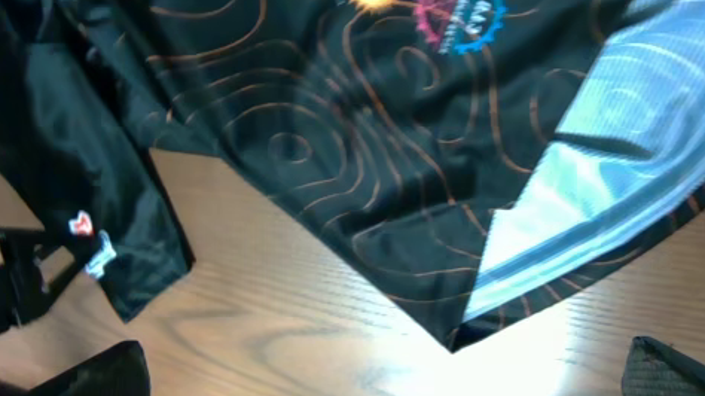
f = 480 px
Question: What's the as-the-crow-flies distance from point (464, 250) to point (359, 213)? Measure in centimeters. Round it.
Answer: Somewhere around 7 cm.

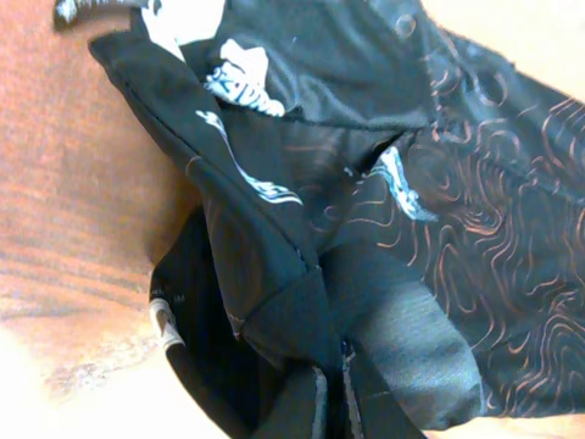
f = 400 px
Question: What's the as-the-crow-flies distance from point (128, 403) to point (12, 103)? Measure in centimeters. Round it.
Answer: Somewhere around 16 cm.

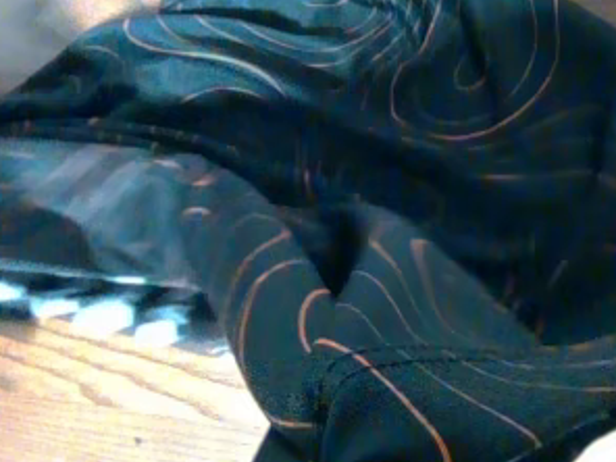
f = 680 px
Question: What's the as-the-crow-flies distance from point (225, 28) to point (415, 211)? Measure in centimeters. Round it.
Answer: Somewhere around 14 cm.

